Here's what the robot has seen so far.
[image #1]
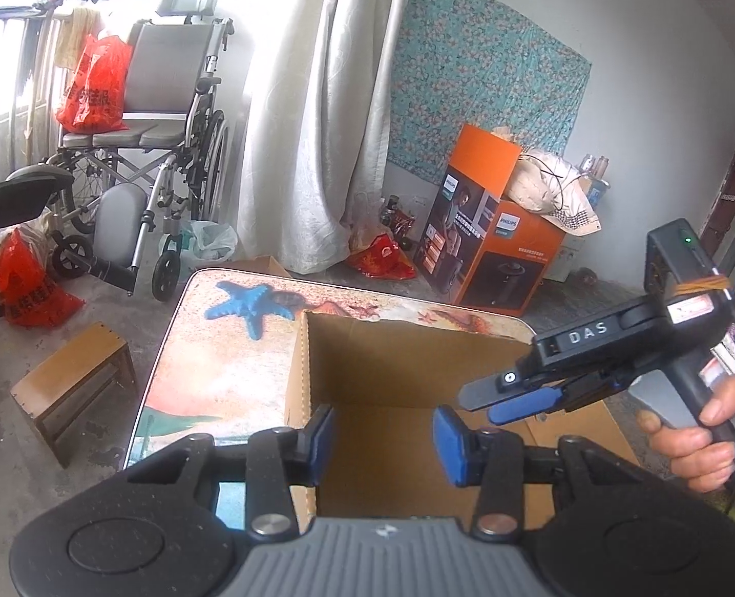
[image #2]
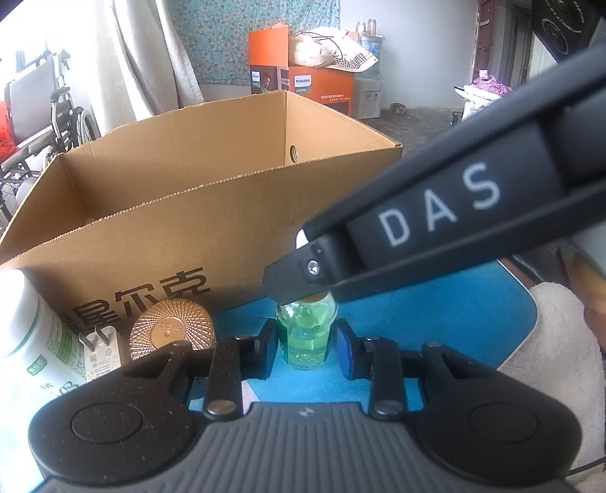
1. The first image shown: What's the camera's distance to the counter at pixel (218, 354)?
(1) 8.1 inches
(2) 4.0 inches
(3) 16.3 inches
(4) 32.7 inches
3
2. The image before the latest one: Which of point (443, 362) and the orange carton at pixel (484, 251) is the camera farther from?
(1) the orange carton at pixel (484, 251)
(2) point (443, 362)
1
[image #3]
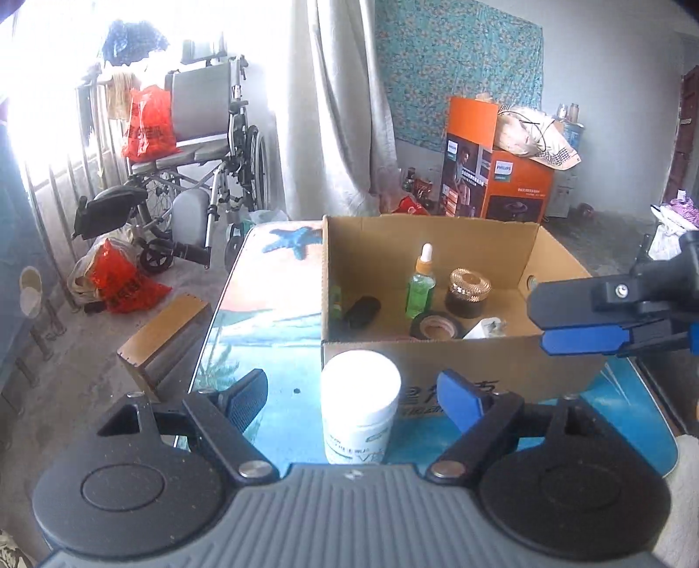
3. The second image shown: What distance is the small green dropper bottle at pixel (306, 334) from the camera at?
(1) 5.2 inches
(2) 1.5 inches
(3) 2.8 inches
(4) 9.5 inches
1
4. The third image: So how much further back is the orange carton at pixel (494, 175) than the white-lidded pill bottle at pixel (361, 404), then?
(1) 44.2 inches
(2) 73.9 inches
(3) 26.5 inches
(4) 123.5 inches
1
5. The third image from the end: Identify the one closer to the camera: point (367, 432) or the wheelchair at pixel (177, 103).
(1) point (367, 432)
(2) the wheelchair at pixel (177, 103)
1
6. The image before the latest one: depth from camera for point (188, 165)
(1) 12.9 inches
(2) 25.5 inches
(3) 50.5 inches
1
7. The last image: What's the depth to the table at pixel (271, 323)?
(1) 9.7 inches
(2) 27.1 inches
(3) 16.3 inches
3
